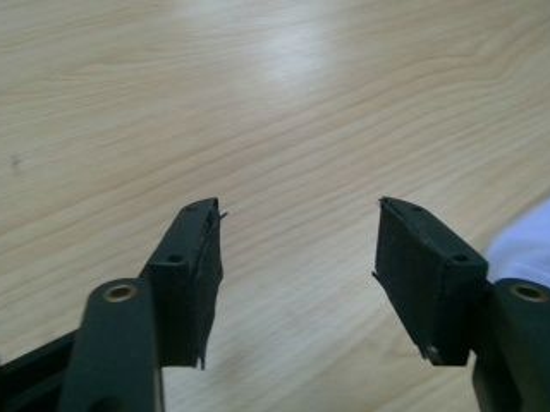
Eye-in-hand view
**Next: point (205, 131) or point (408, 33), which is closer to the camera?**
Point (205, 131).

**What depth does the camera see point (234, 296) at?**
15.7 cm.

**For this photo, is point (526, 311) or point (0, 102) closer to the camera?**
Point (526, 311).

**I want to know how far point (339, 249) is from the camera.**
17.1 cm.

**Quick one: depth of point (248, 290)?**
15.8 cm.

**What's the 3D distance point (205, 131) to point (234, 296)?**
9.8 cm.

